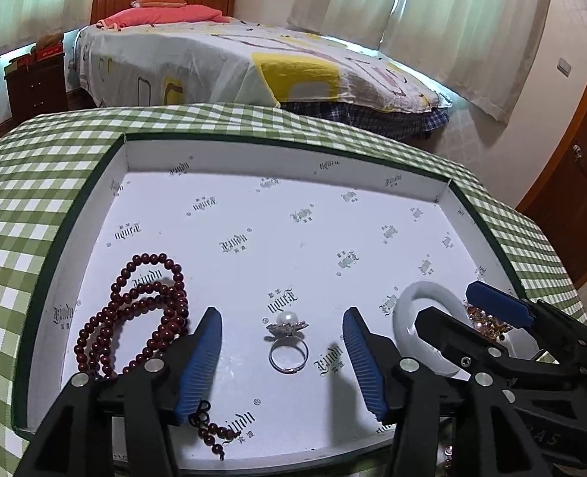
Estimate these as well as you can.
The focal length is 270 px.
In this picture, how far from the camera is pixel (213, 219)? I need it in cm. 17.5 cm
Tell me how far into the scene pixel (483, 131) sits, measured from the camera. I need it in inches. 47.0 in
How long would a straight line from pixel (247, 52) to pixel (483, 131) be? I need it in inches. 59.9 in
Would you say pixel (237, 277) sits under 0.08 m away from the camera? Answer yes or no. no
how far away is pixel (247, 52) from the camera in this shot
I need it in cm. 34.5 cm
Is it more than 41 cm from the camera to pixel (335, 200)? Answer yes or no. no
